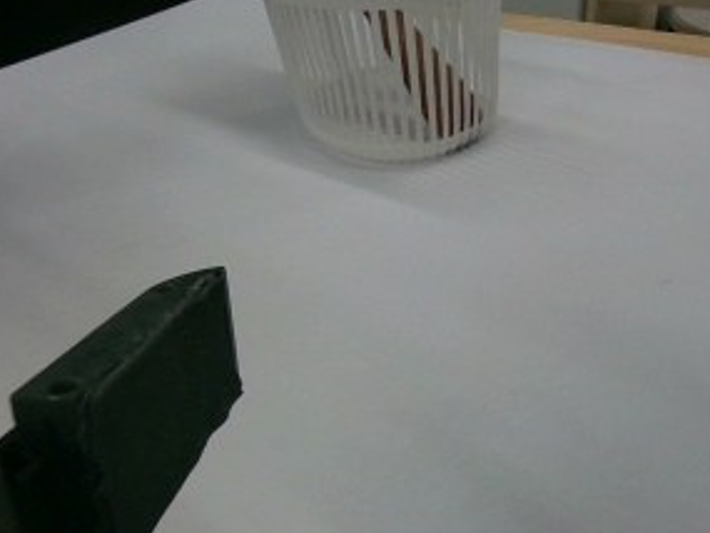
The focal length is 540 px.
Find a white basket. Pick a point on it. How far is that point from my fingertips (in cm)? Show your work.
Where the fingertips would meet: pixel (474, 295), depth ≈ 11.2 cm
White basket: pixel (387, 38), depth ≈ 24.9 cm
Ahead = object depth - fingertip depth = 24.9 - 11.2 = 13.7 cm
Right of the fingertips ≈ -2.9 cm
Down from the fingertips ≈ -10.8 cm
Straight-line distance = √(ahead² + right² + down²) = √(13.7² + (-2.9)² + (-10.8)²) = 17.7 cm
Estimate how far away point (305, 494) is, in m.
0.162
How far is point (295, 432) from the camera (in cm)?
17.9
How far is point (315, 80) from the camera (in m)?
0.280
